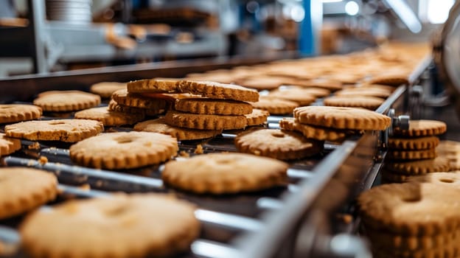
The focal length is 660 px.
Q: In the real world, how long is the stack of cookies at <415, 151>?
[A] 13.8 centimeters [B] 7.2 centimeters
A: [B] 7.2 centimeters
Q: For the stack of cookies at <415, 151> and the shortbread biscuit at <225, 173>, which is farther from the camera?
[A] the stack of cookies [B] the shortbread biscuit
A: [A] the stack of cookies
Q: How much length does the shortbread biscuit at <225, 173> have?
[A] 6.6 centimeters [B] 3.2 centimeters [C] 13.6 centimeters
A: [A] 6.6 centimeters
